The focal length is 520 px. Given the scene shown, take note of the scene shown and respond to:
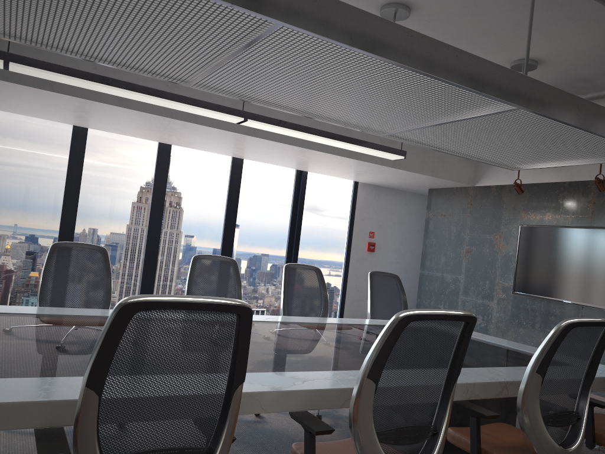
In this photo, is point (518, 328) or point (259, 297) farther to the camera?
point (259, 297)

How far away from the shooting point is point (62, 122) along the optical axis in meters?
6.71

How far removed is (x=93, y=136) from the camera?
7142 mm

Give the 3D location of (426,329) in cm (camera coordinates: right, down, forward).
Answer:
(47, 39, 198)

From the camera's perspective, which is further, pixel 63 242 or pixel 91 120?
pixel 91 120

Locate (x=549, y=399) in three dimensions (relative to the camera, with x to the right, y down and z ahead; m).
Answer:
(1.18, 0.82, 2.51)

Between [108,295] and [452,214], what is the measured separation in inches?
236

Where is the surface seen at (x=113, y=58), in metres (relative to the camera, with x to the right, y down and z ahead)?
(-1.13, -1.01, 3.13)

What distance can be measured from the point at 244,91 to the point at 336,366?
1917 millimetres

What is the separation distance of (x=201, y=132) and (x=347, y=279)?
4.10 m

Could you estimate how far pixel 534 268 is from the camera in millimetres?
6848

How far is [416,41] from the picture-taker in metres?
2.68

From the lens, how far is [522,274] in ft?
22.9

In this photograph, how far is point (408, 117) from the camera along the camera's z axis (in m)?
3.70

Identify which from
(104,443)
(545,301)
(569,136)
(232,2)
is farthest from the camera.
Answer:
(545,301)

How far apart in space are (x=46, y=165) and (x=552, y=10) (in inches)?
238

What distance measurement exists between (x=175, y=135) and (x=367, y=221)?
3.99 meters

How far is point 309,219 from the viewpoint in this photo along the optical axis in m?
8.81

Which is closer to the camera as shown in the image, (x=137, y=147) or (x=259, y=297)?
(x=137, y=147)

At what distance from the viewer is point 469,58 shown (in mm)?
2868

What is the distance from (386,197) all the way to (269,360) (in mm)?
7274

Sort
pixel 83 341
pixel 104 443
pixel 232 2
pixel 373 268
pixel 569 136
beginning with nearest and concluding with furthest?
pixel 104 443 → pixel 232 2 → pixel 83 341 → pixel 569 136 → pixel 373 268

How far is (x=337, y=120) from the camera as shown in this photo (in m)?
4.03
